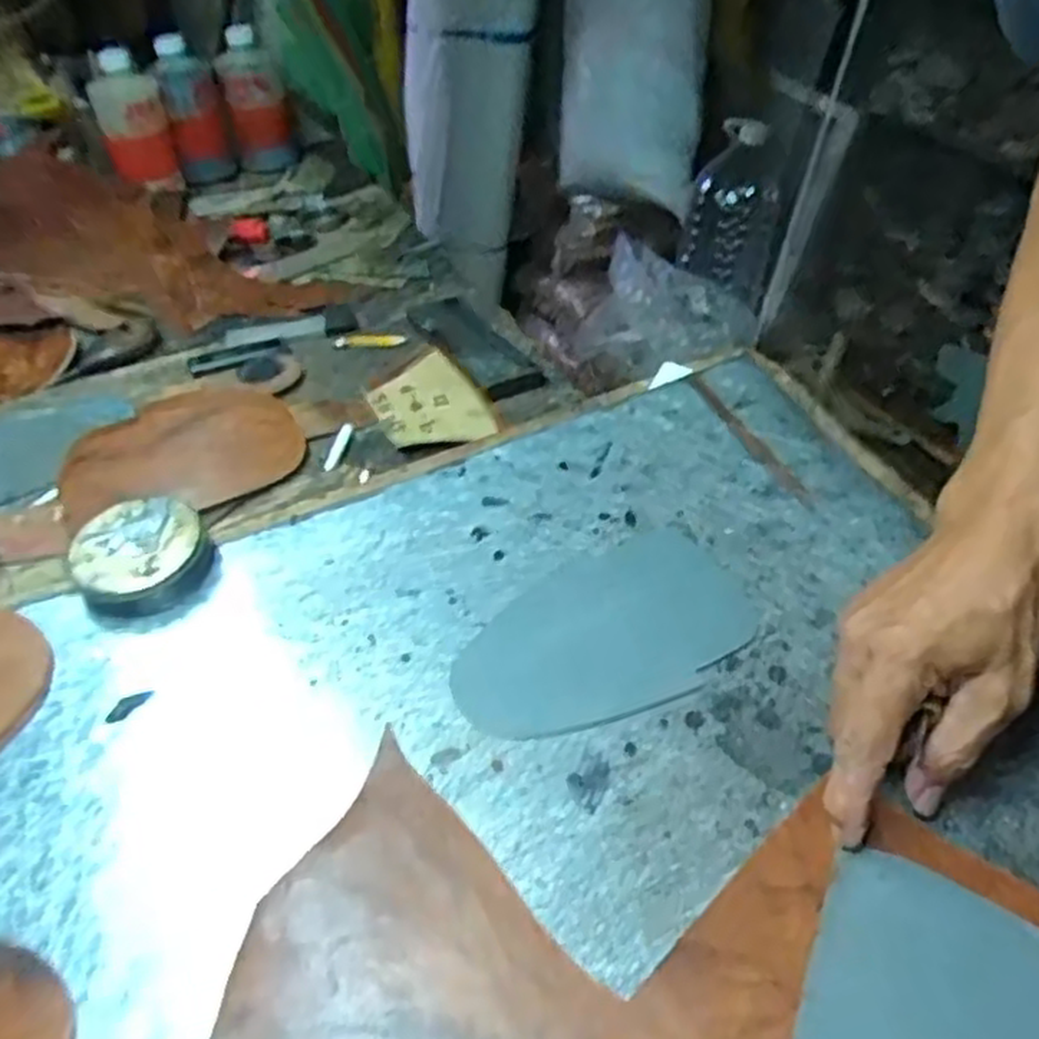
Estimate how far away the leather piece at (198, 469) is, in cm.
61.4
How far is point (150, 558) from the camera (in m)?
0.491
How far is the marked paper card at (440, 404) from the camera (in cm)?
64.6
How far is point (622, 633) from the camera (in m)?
0.461
